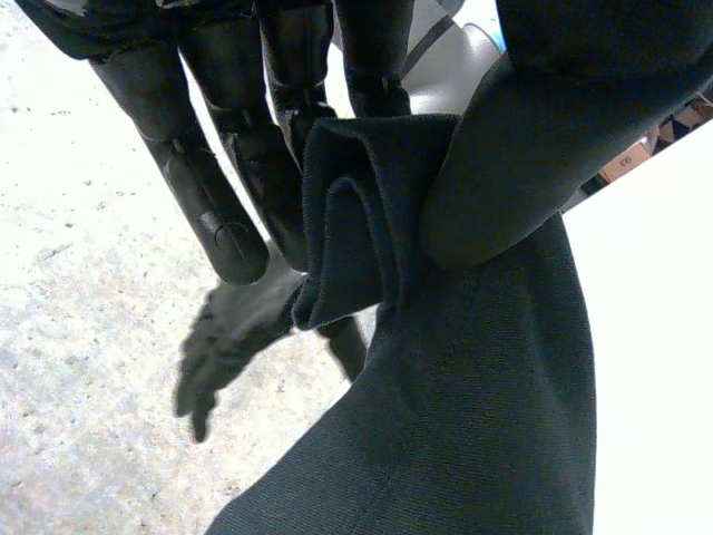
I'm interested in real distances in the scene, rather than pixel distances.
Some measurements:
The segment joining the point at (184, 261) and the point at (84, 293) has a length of 19.3 cm.
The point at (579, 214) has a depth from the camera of 64.9 cm.
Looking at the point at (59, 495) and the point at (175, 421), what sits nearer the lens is the point at (59, 495).
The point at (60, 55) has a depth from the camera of 95.0 cm.
